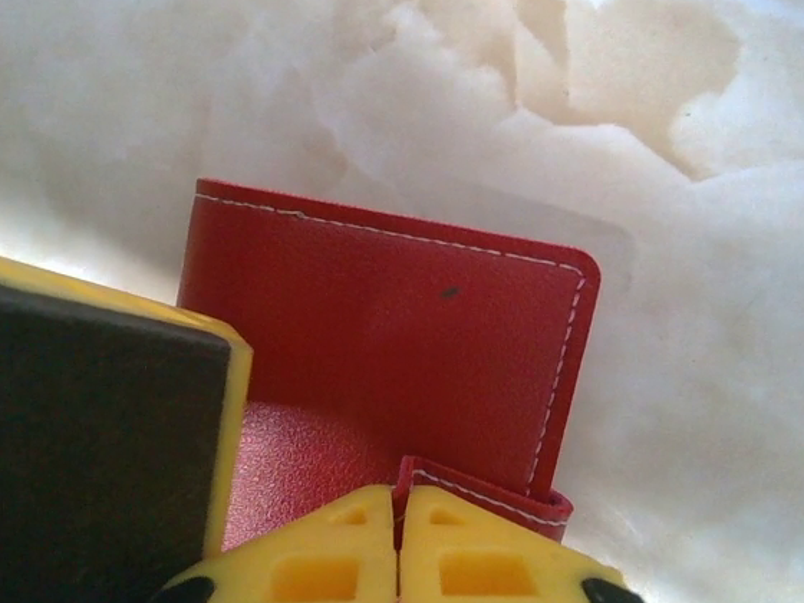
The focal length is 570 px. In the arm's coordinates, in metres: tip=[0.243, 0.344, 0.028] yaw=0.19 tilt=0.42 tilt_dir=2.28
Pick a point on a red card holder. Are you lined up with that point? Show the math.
Red card holder: pixel (411, 339)
Where the gripper would land: (410, 494)
Offset right in the picture ≈ -0.001 m
Offset up in the picture ≈ 0.028 m
Picture right, in the arm's axes = (cos(yaw), sin(yaw)) = (cos(0.19), sin(0.19)) = (0.982, 0.189)
Picture up, in the arm's axes = (-sin(yaw), cos(yaw)) = (-0.189, 0.982)
Move = offset right × picture right + offset up × picture up = -0.001 × (0.982, 0.189) + 0.028 × (-0.189, 0.982) = (-0.006, 0.027) m
New position = tip + move = (0.243, 0.344) + (-0.006, 0.027) = (0.237, 0.371) m
Distance to move = √((-0.006)² + 0.027²) = 0.028 m
Lined up (within 0.02 m)? 0.028 ≥ 0.02, so no
